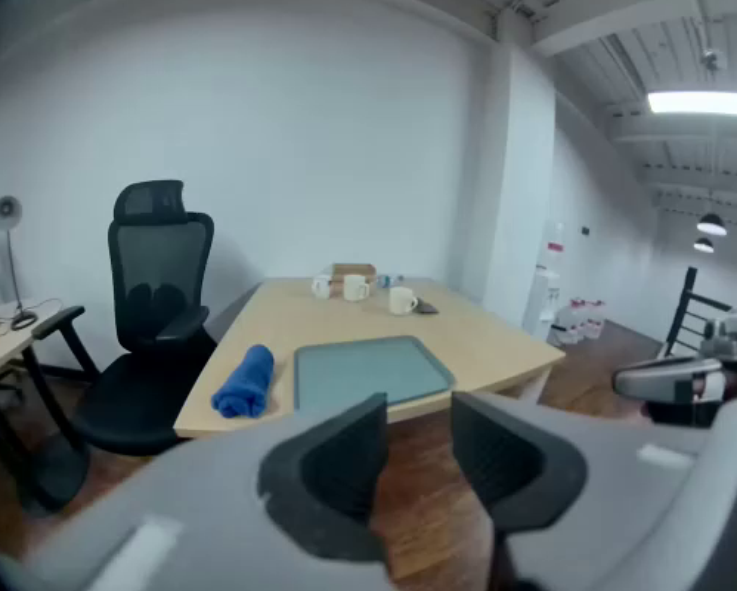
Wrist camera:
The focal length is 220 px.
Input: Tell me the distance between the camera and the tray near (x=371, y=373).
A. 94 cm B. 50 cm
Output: B
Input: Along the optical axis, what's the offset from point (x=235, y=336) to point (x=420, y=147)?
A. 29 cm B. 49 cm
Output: B
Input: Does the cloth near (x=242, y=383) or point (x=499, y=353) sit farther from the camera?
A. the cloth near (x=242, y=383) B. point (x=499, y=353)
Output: B
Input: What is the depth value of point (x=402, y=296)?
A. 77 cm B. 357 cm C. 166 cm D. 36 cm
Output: A
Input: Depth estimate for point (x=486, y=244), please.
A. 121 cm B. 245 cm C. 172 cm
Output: A
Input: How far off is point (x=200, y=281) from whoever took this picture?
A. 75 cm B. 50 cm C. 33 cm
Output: A
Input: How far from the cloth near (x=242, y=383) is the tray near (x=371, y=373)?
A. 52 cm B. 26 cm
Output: B
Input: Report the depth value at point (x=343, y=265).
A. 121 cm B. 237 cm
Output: A
